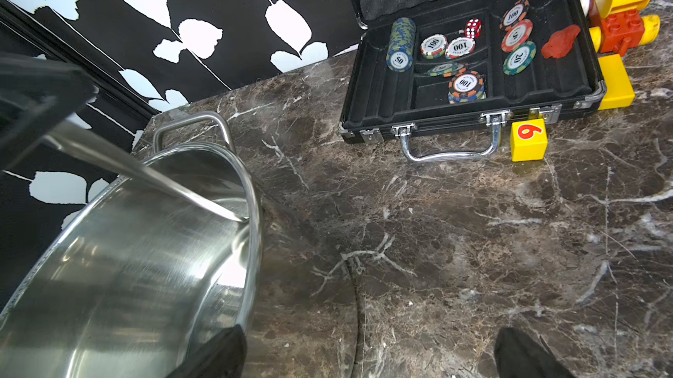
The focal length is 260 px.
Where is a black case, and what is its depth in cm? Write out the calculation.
Location: (394, 103)
Endpoints: (357, 50), (593, 49)
Span in pixels = sqrt((593 - 357)^2 + (50 - 49)^2) = 236 px
Physical span: about 29.8 cm
Distance from the camera = focal length * physical span / span in pixels = 260 * 29.8 / 236 = 32.8 cm
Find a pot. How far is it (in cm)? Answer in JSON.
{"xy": [152, 274], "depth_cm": 28.3}
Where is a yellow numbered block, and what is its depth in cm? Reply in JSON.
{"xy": [528, 140], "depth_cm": 24.9}
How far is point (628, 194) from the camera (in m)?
0.227
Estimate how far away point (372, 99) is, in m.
0.370
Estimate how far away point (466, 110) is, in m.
0.288
